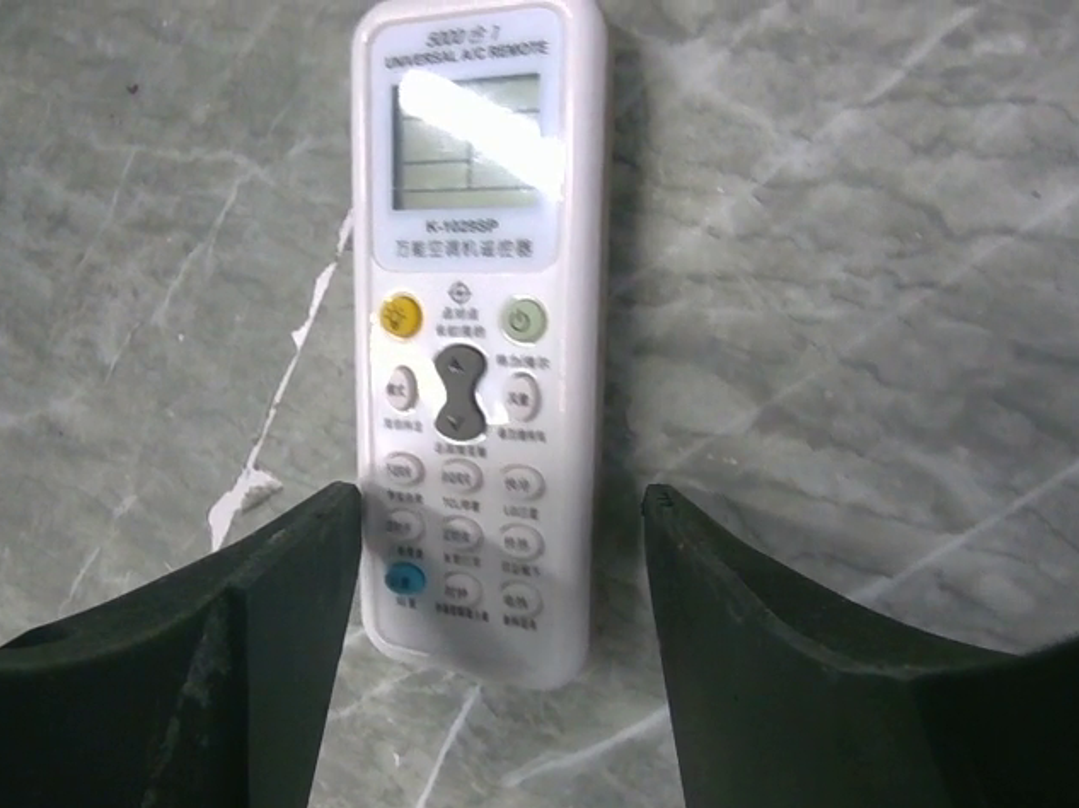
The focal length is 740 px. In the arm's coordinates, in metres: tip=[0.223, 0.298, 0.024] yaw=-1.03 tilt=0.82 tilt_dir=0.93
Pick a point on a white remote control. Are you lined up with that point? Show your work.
White remote control: pixel (479, 72)
Going straight down, the gripper lands at: (498, 498)
Error right in the picture ~ 0.000 m
Error up in the picture ~ 0.079 m
Picture right, in the arm's axes = (cos(yaw), sin(yaw)) = (cos(-1.03), sin(-1.03)) = (0.515, -0.857)
Picture up, in the arm's axes = (-sin(yaw), cos(yaw)) = (0.857, 0.515)
Move = error right * picture right + error up * picture up = 0.000 * (0.515, -0.857) + 0.079 * (0.857, 0.515) = (0.068, 0.041) m
New position = tip + move = (0.223, 0.298) + (0.068, 0.041) = (0.291, 0.339) m
Distance to move = sqrt(0.068**2 + 0.041**2) = 0.079 m
Lined up (within 0.02 m)? 0.079 >= 0.02, so no
